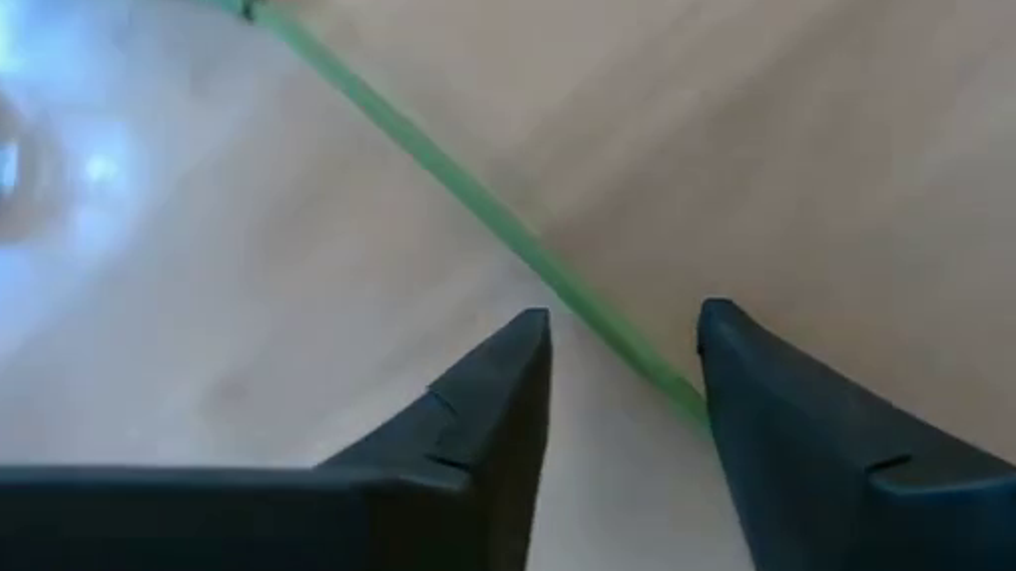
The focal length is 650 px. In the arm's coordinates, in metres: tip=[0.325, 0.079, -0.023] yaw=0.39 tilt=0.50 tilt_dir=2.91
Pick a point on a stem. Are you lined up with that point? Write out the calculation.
Stem: pixel (631, 350)
Where the gripper would land: (637, 344)
Error right in the picture ≈ 0.004 m
Error up in the picture ≈ 0.003 m
Picture right, in the arm's axes = (cos(yaw), sin(yaw)) = (cos(0.39), sin(0.39)) = (0.925, 0.380)
Picture up, in the arm's axes = (-sin(yaw), cos(yaw)) = (-0.380, 0.925)
Move = error right × picture right + error up × picture up = 0.004 × (0.925, 0.380) + 0.003 × (-0.380, 0.925) = (0.003, 0.004) m
New position = tip + move = (0.325, 0.079) + (0.003, 0.004) = (0.328, 0.083) m
Length of the move = √(0.003² + 0.004²) = 0.005 m
Lined up (within 0.02 m)? 0.005 < 0.02, so yes
